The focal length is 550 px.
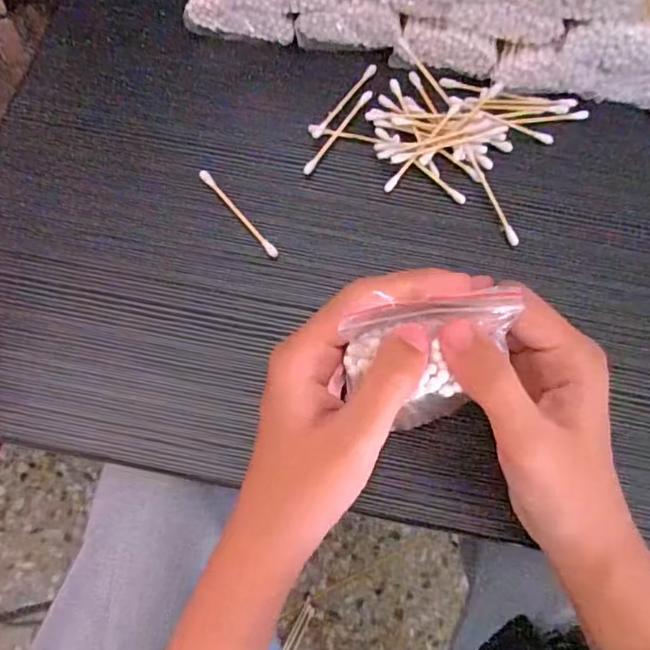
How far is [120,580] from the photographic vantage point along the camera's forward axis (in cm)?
26.9

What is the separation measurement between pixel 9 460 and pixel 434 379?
0.726 metres

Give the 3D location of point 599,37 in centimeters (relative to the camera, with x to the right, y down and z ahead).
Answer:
(15.6, -16.3, 31.2)

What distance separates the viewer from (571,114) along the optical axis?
1.121ft

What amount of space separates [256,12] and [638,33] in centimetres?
22.1

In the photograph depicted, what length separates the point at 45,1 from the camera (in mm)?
461

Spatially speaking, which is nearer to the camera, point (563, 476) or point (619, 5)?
point (563, 476)

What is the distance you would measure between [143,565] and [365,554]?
1.640ft

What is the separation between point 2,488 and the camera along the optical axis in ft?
2.415

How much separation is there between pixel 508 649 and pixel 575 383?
138 mm

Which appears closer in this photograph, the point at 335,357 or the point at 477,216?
the point at 335,357

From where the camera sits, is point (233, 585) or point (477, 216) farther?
point (477, 216)

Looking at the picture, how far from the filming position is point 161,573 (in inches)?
10.64

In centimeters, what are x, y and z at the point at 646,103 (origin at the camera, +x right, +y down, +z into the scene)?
(20.2, -13.9, 34.6)

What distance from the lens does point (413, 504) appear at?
0.272m

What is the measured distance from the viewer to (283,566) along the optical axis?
22.0 cm

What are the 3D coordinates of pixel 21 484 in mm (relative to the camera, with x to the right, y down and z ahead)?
(-408, 215, 740)

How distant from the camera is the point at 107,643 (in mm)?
265

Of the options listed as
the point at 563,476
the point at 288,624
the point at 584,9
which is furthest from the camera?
the point at 288,624

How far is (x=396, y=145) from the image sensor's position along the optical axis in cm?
32.0

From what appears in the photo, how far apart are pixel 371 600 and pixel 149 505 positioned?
1.694ft

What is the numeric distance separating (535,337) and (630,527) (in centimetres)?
8.8

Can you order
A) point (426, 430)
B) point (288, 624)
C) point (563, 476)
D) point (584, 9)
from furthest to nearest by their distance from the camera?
point (288, 624), point (584, 9), point (426, 430), point (563, 476)
